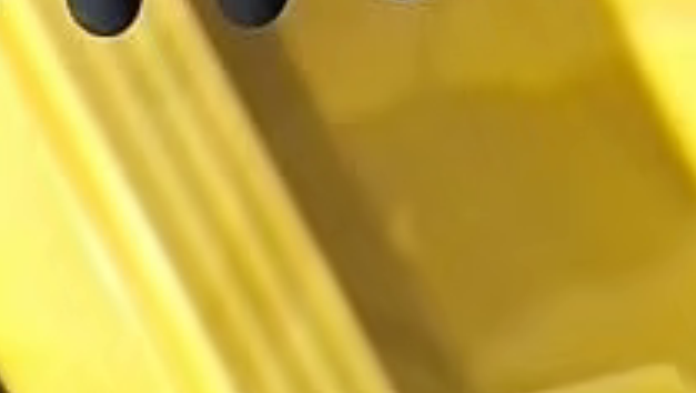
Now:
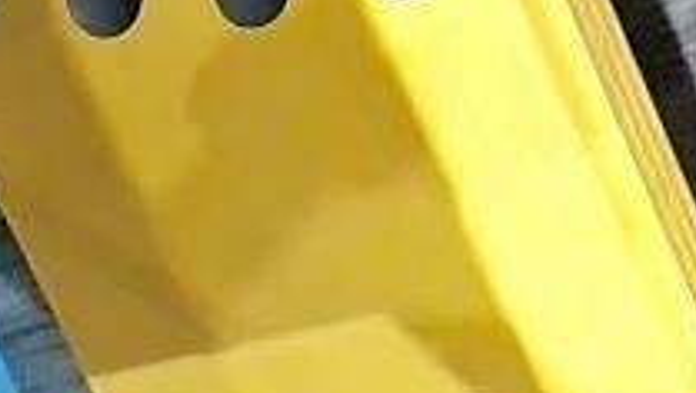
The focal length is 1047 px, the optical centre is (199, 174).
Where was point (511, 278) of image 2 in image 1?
out of view
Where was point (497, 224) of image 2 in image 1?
out of view
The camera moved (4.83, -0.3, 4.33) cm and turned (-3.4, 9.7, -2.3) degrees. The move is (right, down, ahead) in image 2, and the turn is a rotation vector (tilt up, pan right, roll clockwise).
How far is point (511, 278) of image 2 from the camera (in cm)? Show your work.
Same point in image 1: out of view, so can't triangulate
Estimated depth ≈ 48.9 cm
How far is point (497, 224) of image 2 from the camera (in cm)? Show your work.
Same point in image 1: out of view, so can't triangulate
Estimated depth ≈ 48.3 cm
